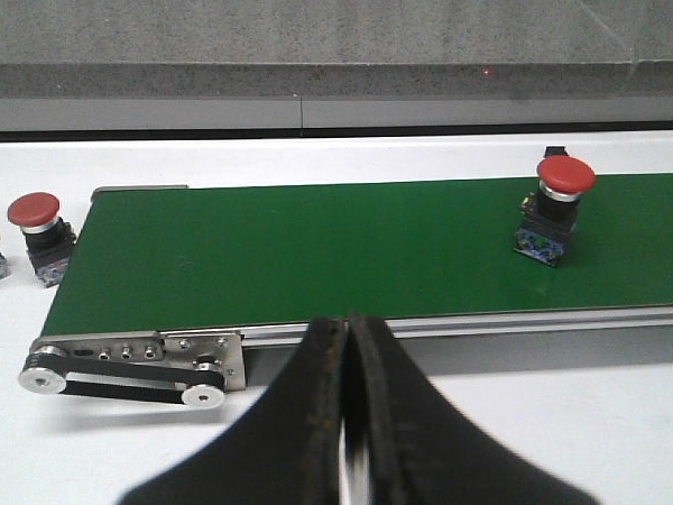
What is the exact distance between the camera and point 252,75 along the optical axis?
0.592m

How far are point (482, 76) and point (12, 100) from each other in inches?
20.36

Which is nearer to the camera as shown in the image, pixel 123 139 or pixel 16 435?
pixel 16 435

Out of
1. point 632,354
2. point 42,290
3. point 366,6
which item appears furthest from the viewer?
point 366,6

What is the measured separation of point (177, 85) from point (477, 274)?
39.1 centimetres

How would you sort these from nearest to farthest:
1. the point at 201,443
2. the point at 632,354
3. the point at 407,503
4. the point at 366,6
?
the point at 407,503 → the point at 201,443 → the point at 632,354 → the point at 366,6

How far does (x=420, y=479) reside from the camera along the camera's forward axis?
0.206ft

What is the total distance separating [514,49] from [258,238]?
389 mm

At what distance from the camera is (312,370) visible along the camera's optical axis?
93 mm

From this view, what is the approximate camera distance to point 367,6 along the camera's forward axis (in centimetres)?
70.4

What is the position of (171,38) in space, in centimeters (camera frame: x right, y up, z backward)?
(-18.6, 24.1, -61.7)

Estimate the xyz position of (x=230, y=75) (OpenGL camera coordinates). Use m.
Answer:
(-0.115, 0.191, -0.591)

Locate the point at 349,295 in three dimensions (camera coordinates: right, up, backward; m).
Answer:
(0.009, -0.030, -0.390)

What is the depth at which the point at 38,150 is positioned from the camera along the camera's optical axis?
62.0 cm

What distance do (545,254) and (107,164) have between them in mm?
462

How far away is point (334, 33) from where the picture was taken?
640mm

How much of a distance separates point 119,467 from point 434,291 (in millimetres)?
241

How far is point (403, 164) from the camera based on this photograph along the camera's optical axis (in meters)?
0.617

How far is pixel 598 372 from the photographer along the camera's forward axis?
0.430 metres

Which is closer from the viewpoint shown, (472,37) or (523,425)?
(523,425)

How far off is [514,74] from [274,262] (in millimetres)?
374

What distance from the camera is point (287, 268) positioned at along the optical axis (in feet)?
1.335

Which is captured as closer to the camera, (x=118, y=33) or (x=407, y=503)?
(x=407, y=503)
